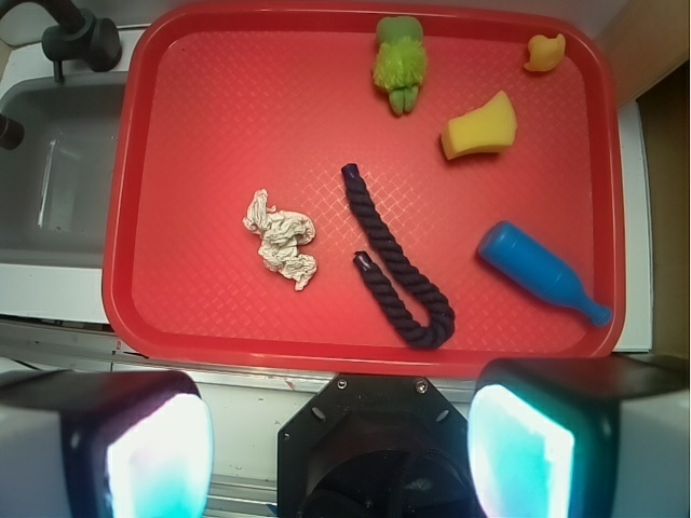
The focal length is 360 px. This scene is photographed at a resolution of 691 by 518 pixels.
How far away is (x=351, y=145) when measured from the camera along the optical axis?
30.0 centimetres

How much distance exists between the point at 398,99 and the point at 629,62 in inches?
7.57

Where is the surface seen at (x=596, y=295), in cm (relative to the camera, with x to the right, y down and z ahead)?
(22.1, 2.5, 28.0)

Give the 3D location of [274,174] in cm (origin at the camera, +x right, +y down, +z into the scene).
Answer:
(-4.5, -7.6, 30.1)

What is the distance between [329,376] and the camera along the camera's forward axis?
0.29 meters

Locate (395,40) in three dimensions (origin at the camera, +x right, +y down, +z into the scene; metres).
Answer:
(0.055, -0.182, 0.281)

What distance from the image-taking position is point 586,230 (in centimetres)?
28.7

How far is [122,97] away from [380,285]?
30.8 cm

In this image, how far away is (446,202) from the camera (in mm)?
293

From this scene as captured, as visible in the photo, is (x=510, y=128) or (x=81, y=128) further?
(x=81, y=128)

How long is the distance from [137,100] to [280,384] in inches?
10.96

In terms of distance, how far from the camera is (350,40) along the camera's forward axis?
309 millimetres

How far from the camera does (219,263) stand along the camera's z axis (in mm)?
299

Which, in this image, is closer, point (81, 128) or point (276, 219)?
point (276, 219)

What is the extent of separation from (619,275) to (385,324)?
7.51 inches

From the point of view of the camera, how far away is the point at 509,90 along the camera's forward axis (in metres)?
0.30

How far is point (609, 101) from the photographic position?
0.28 meters

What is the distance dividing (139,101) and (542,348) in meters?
0.40

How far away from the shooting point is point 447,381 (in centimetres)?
27.9

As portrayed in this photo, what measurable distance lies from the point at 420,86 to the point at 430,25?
0.186 feet
